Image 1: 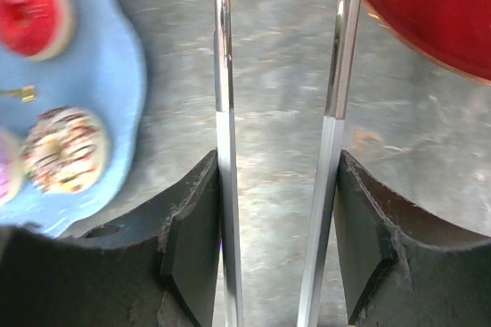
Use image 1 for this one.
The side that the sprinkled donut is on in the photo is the left.
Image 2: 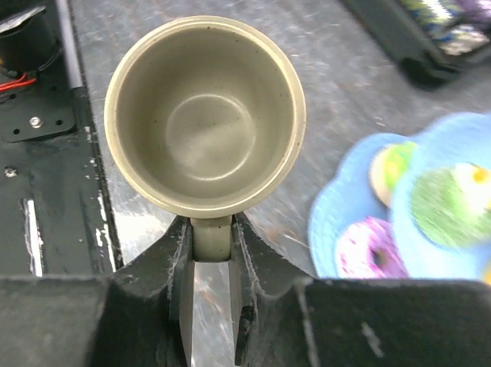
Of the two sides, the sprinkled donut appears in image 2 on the right.
